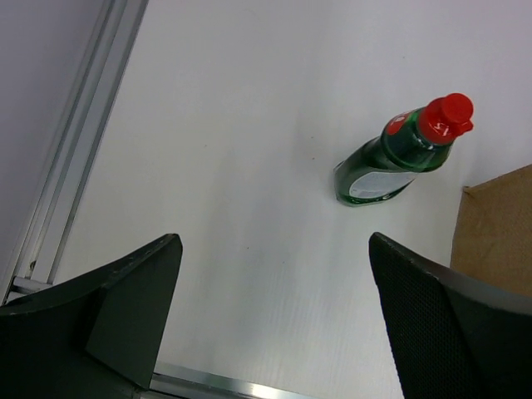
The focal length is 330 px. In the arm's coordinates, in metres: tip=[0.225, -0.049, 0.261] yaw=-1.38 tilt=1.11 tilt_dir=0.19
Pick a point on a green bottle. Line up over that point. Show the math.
Green bottle: pixel (400, 153)
Going straight down, the gripper lands at: (272, 264)
Offset right in the picture ~ 0.097 m
Offset up in the picture ~ 0.077 m
Picture right, in the arm's axes = (cos(yaw), sin(yaw)) = (cos(-1.38), sin(-1.38)) = (0.190, -0.982)
Picture up, in the arm's axes = (-sin(yaw), cos(yaw)) = (0.982, 0.190)
Move = offset right * picture right + offset up * picture up = 0.097 * (0.190, -0.982) + 0.077 * (0.982, 0.190) = (0.094, -0.081) m
Target = tip + move = (0.225, -0.049) + (0.094, -0.081) = (0.319, -0.130) m
Distance to move = sqrt(0.094**2 + (-0.081)**2) = 0.124 m
Lined up to begin with (within 0.02 m)? 0.124 >= 0.02, so no
